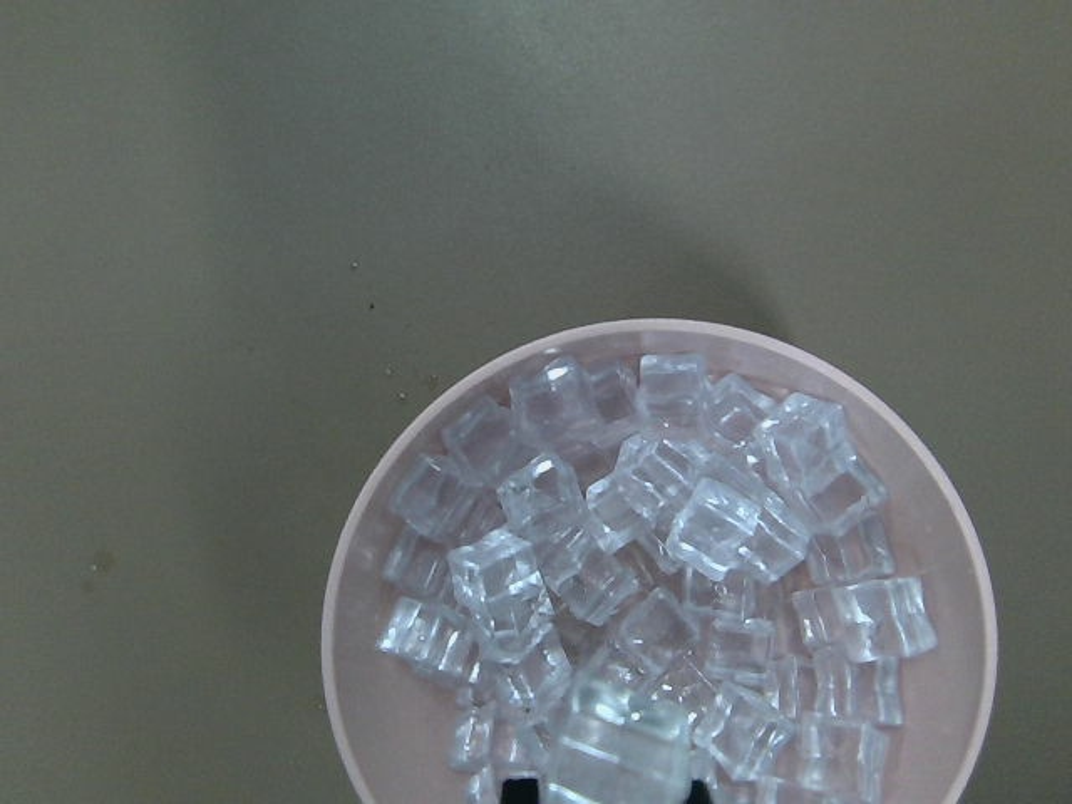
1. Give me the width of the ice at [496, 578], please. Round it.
1 in
